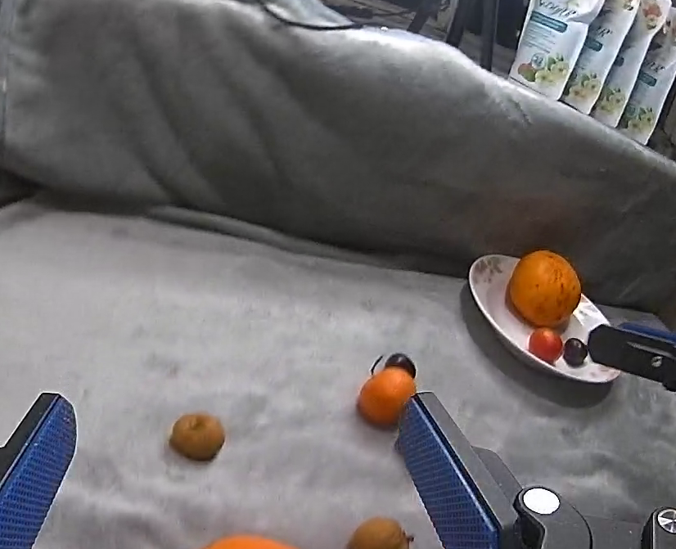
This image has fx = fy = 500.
closest to cam between the spot at pixel 330,443 and the spot at pixel 501,231?
the spot at pixel 330,443
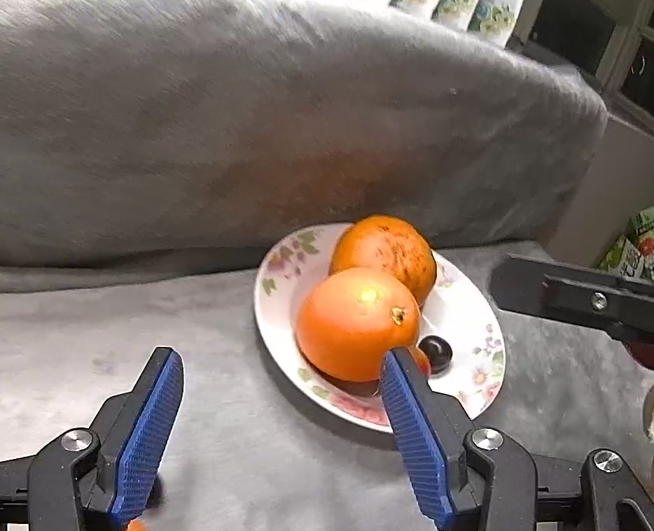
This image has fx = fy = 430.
closest to cam between the spot at pixel 146,148 and the spot at pixel 109,259?
the spot at pixel 146,148
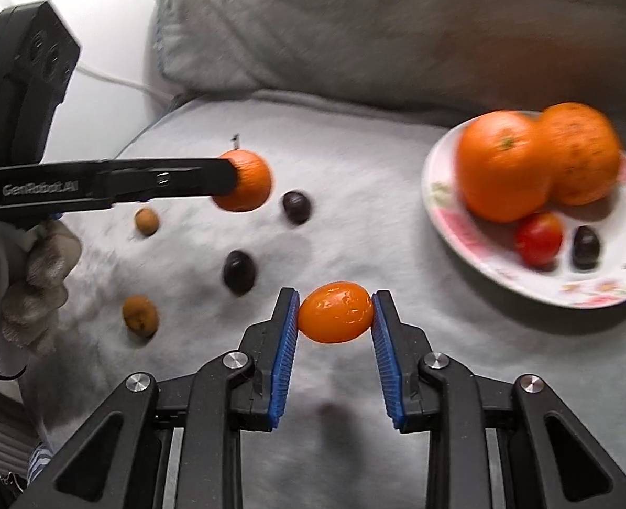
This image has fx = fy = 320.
closest to cam between the spot at pixel 89,100 and the spot at pixel 282,359?
the spot at pixel 282,359
